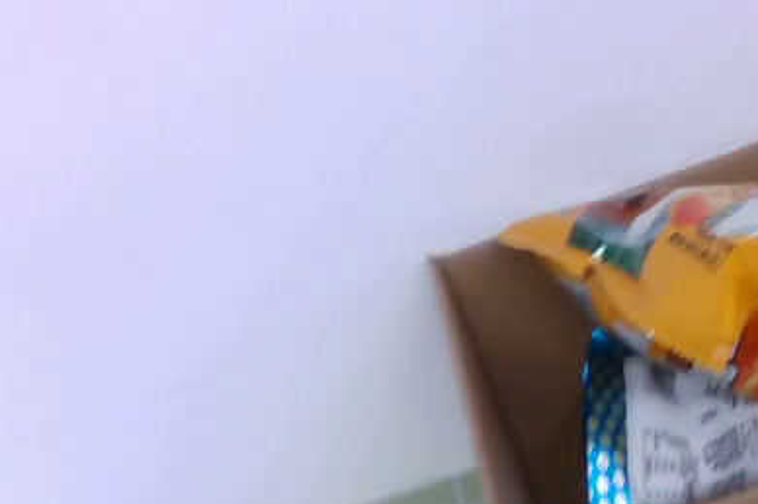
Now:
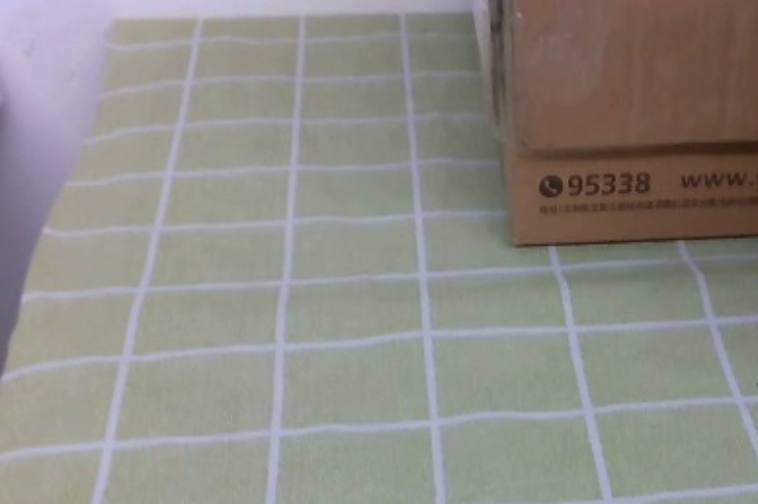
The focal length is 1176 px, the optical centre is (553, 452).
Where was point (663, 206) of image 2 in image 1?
out of view
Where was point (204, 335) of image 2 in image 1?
out of view
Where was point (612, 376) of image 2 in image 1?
out of view
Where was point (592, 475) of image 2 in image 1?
out of view
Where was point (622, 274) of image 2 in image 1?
out of view
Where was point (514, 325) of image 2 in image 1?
out of view
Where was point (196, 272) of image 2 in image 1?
out of view
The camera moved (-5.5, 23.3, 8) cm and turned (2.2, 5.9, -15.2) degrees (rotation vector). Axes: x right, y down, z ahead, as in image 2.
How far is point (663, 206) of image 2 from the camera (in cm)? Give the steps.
Same point in image 1: out of view, so can't triangulate
Depth by eye ≈ 42.9 cm
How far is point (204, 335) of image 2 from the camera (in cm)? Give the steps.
Same point in image 1: out of view, so can't triangulate
Depth by eye ≈ 39.4 cm
